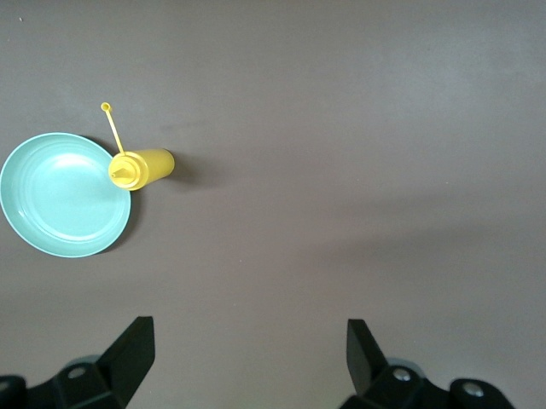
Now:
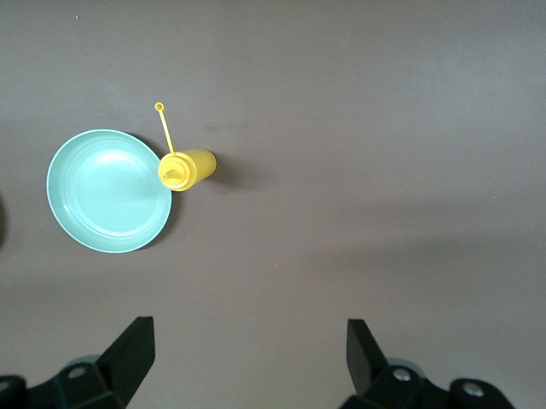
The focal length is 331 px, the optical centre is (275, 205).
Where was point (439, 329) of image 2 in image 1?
[404, 313]
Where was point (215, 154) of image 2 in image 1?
[172, 153]
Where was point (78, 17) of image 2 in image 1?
[21, 18]
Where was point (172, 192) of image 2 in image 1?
[130, 192]
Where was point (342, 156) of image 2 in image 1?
[299, 149]
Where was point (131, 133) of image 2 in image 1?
[86, 135]
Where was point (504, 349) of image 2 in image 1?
[465, 328]
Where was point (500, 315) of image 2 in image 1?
[459, 296]
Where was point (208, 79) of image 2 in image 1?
[161, 79]
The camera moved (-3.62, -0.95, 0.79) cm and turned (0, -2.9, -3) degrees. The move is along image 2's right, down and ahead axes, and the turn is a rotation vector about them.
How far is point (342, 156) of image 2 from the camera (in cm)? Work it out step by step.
Match in image 1: (299, 149)
Lens distortion: small
Corrected for the turn = (299, 149) rotated by (0, 2.9, 3) degrees = (319, 150)
Parallax in x = 319 − 342 = -23 px
Pixels from centre = 319 − 275 = 44 px
Depth = (focal length × move right − pixels from centre × move ahead) ÷ parallax = (331 × (-3.62) − 44 × 0.79) ÷ (-23) = (-1198.22 − 34.76) ÷ (-23) = -1232.98 ÷ (-23) = 53.6 cm
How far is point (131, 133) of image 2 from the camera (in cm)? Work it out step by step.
Match in image 1: (86, 135)
Lens distortion: small
Corrected for the turn = (86, 135) rotated by (0, 2.9, 3) degrees = (111, 128)
Parallax in x = 111 − 131 = -20 px
Pixels from centre = 111 − 275 = -164 px
Depth = (focal length × move right − pixels from centre × move ahead) ÷ parallax = (331 × (-3.62) − (-164) × 0.79) ÷ (-20) = (-1198.22 − (-129.56)) ÷ (-20) = -1068.66 ÷ (-20) = 53.4 cm
